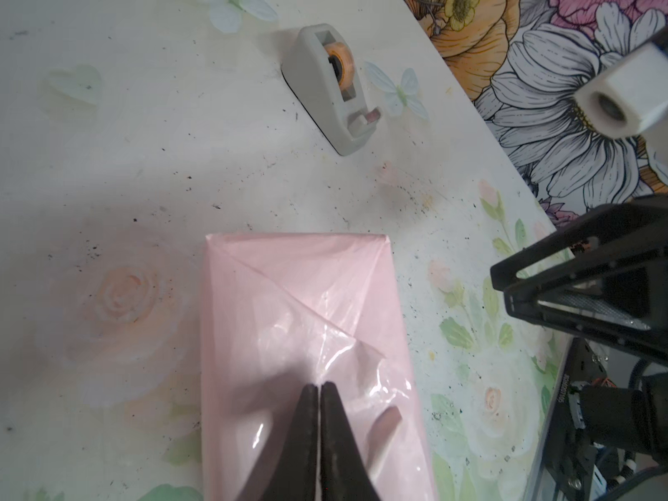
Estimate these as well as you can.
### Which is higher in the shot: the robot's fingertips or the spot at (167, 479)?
The robot's fingertips.

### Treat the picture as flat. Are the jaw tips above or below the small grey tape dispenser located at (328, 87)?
Below.

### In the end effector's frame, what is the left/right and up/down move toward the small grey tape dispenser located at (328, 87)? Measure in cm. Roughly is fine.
Right by 1cm, then up by 9cm.

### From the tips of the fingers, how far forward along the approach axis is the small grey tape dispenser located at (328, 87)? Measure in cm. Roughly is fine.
26cm.

